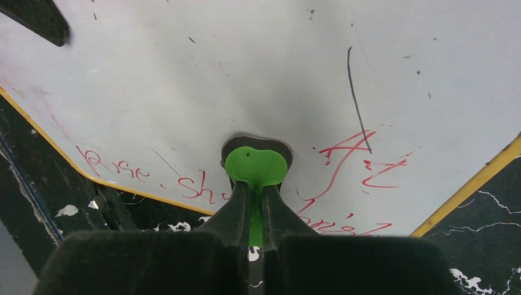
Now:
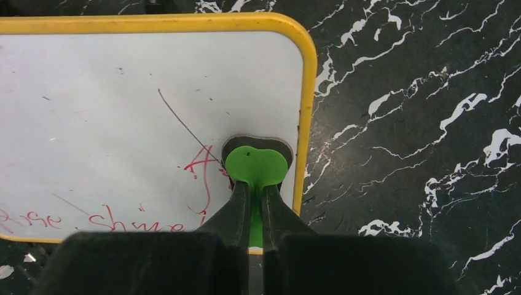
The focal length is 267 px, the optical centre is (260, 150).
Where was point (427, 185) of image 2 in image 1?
out of view
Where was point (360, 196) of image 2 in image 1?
[445, 239]
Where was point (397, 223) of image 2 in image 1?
[479, 279]
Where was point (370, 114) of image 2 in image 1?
hidden
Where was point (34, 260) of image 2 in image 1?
[97, 207]
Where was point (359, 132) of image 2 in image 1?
hidden
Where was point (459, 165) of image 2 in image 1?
out of view
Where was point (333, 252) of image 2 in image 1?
on the gripper
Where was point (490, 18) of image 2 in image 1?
out of view
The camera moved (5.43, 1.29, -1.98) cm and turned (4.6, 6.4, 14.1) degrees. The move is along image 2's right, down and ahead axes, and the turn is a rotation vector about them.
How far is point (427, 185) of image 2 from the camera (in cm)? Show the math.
Match in image 1: out of view, so can't triangulate
Depth ≈ 26.7 cm
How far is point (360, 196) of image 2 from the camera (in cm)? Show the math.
Match in image 1: (445, 239)
Lens distortion: small
Without the rotation = (445, 239) rotated by (-4.6, -6.4, -14.1) degrees = (425, 213)
Shift in x = 425 − 360 = 65 px
Pixels from centre = 425 − 260 = 165 px
Depth = (focal length × move right − pixels from centre × move ahead) / shift = (267 × 5.43 − 165 × (-1.98)) / 65 = (1449.81 − (-326.7)) / 65 = 1776.51 / 65 = 27.3 cm
